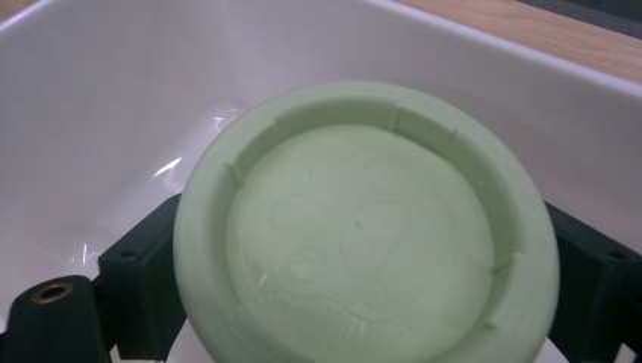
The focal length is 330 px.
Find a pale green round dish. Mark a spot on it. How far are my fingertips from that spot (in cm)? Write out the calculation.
Where the fingertips would meet: at (346, 200), depth ≈ 11.2 cm
Pale green round dish: at (367, 251), depth ≈ 7.0 cm
Forward = object depth - fingertip depth = 7.0 - 11.2 = -4.2 cm
Right of the fingertips ≈ 0.1 cm
Down from the fingertips ≈ 0.8 cm
Straight-line distance = √(forward² + right² + down²) = √((-4.2)² + 0.1² + 0.8²) = 4.3 cm
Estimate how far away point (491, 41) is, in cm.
9.4
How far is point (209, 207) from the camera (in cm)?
6.8
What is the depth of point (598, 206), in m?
0.113
